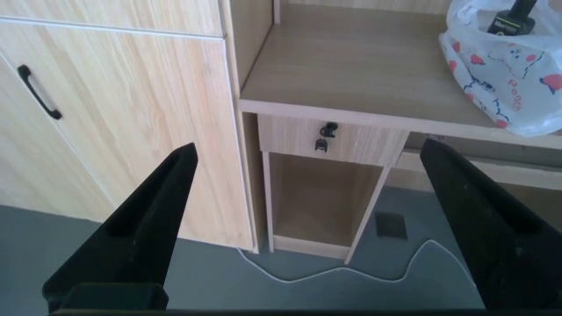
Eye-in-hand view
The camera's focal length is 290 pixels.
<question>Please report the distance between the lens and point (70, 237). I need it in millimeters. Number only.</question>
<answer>1074</answer>
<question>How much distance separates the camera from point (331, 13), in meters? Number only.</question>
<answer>0.771</answer>
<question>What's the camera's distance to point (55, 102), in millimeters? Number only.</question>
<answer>608</answer>
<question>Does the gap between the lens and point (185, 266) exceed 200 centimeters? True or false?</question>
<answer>false</answer>
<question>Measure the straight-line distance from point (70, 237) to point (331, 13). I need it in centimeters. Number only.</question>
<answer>118.7</answer>
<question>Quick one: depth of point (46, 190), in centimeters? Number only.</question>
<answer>92.4</answer>
